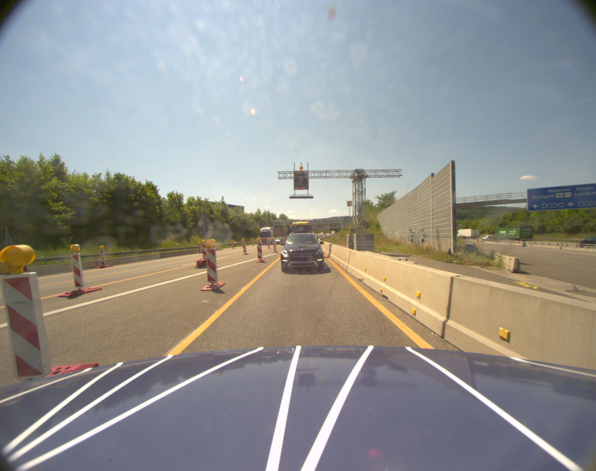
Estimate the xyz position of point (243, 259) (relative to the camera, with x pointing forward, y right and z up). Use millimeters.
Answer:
(16642, -4224, -1866)

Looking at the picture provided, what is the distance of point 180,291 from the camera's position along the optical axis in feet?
22.7

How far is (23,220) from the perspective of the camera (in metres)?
20.6

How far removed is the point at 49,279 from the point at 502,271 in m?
22.1

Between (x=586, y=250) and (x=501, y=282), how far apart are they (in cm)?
2836

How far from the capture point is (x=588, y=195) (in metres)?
30.8

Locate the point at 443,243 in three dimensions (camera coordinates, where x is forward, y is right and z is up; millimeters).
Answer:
(14084, 9690, -510)

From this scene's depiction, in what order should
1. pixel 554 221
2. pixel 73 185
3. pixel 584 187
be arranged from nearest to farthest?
pixel 73 185 < pixel 584 187 < pixel 554 221

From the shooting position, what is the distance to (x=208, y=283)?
809 cm

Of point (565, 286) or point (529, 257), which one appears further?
point (529, 257)

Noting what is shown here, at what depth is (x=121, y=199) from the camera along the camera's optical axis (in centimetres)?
3028

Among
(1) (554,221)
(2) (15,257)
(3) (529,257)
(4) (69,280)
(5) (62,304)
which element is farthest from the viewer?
(1) (554,221)

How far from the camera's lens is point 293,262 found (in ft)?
28.9

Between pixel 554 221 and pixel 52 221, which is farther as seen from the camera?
pixel 554 221

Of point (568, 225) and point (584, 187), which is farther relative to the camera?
point (568, 225)

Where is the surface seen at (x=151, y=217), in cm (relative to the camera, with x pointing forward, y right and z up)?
(3483, -2380, 296)

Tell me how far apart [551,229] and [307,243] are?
88.6 meters

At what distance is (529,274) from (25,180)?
125ft

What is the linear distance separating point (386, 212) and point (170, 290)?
120 ft

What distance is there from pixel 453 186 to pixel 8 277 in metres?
24.3

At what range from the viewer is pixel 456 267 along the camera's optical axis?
10.3 metres

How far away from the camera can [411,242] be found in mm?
20552

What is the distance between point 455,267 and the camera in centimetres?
995
